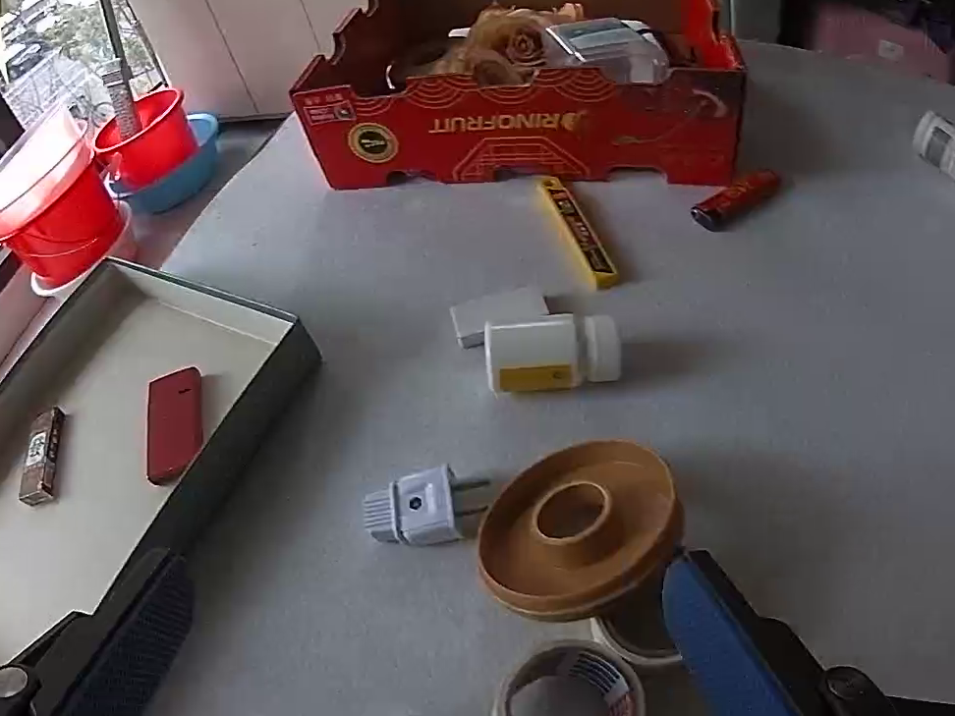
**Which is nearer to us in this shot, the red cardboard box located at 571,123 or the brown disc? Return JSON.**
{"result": "brown disc"}

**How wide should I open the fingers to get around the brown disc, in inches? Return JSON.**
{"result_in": 3.2}

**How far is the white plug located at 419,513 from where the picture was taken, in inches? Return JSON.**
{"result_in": 10.1}

